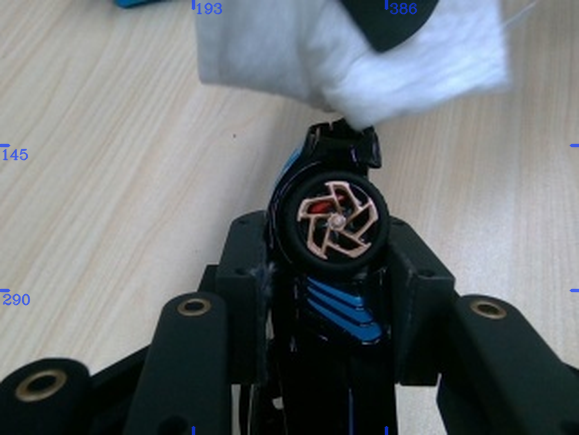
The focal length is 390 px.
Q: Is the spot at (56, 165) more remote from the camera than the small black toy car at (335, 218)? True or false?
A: True.
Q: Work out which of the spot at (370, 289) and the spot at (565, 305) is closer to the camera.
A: The spot at (370, 289).
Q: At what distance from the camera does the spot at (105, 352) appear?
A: About 6.5in.
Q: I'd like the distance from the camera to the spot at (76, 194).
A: About 8.0in.
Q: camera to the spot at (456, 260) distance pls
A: About 6.7in.
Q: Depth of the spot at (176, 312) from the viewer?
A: About 2.7in.
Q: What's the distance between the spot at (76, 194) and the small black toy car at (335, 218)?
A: About 6.6in.
